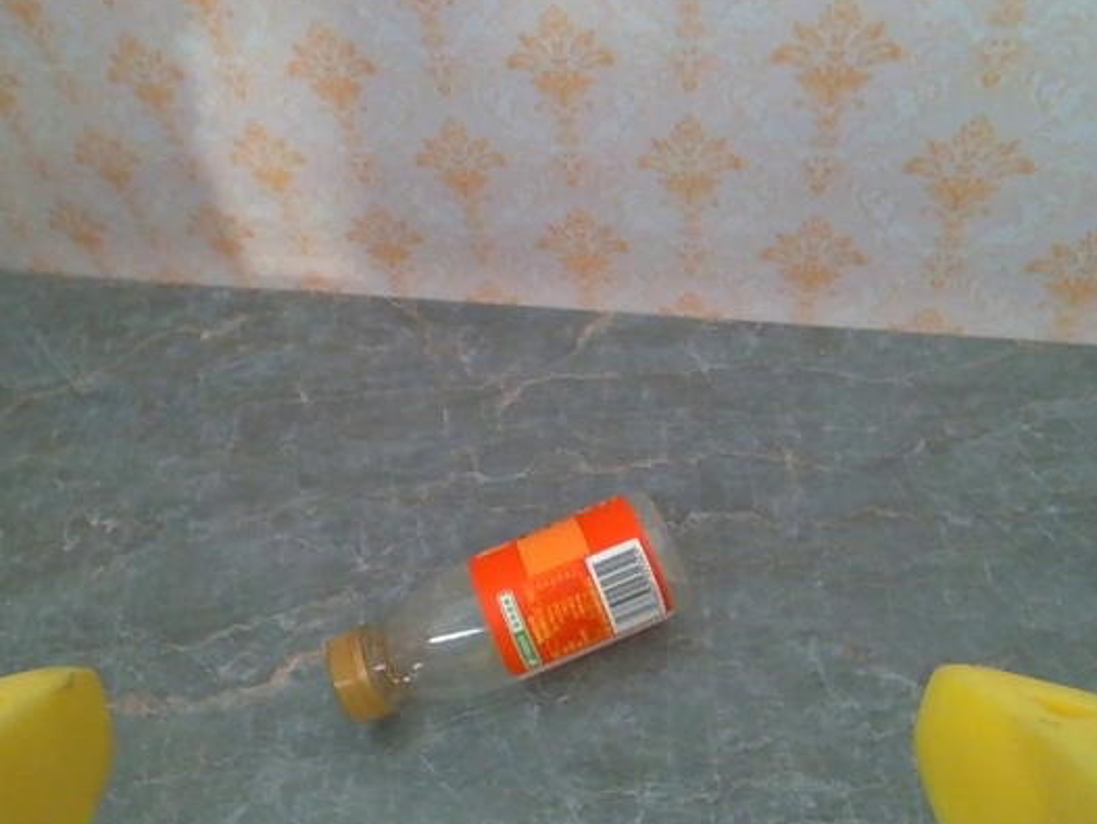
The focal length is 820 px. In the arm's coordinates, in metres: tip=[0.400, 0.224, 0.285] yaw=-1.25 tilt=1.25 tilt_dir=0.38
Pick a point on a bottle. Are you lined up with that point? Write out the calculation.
Bottle: pixel (522, 610)
Where the gripper would land if lowered straight down: below the picture
Gap right in the picture ~ -0.033 m
Gap up in the picture ~ 0.136 m
Picture right, in the arm's axes = (cos(yaw), sin(yaw)) = (cos(-1.25), sin(-1.25)) = (0.315, -0.949)
Picture up, in the arm's axes = (-sin(yaw), cos(yaw)) = (0.949, 0.315)
Move = gap right * picture right + gap up * picture up = -0.033 * (0.315, -0.949) + 0.136 * (0.949, 0.315) = (0.119, 0.074) m
Target = tip + move = (0.400, 0.224) + (0.119, 0.074) = (0.519, 0.298) m
Length of the move = sqrt(0.119**2 + 0.074**2) = 0.140 m
Lined up (within 0.02 m)? 0.140 >= 0.02, so no
